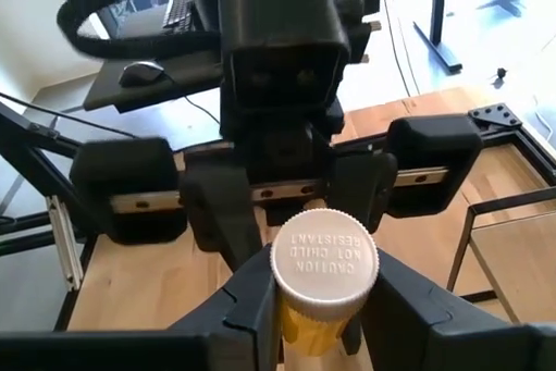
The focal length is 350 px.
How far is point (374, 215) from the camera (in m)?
0.146
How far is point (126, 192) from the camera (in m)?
0.147
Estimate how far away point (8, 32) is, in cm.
283.3
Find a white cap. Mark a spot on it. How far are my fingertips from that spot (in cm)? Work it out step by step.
Where the fingertips would meet: at (322, 255), depth: about 10.9 cm
White cap: at (325, 262), depth: about 8.3 cm
Ahead = object depth - fingertip depth = 8.3 - 10.9 = -2.6 cm
Right of the fingertips: about -0.2 cm
Down from the fingertips: about -0.3 cm
Distance = sqrt(ahead^2 + right^2 + down^2) = sqrt((-2.6)^2 + (-0.2)^2 + (-0.3)^2) = 2.6 cm
